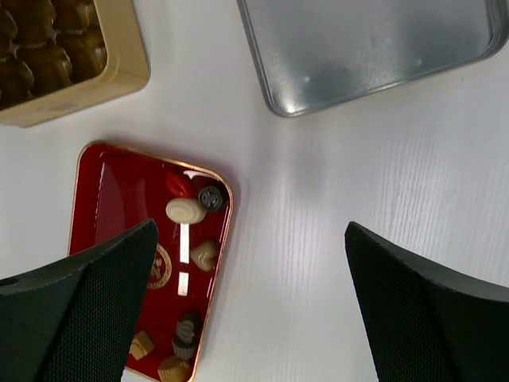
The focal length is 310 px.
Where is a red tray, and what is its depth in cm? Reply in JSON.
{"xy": [99, 191], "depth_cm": 32.8}
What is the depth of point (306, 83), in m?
0.264
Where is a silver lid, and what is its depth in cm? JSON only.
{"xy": [374, 48], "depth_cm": 24.8}
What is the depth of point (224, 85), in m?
0.281
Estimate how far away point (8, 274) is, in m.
0.380
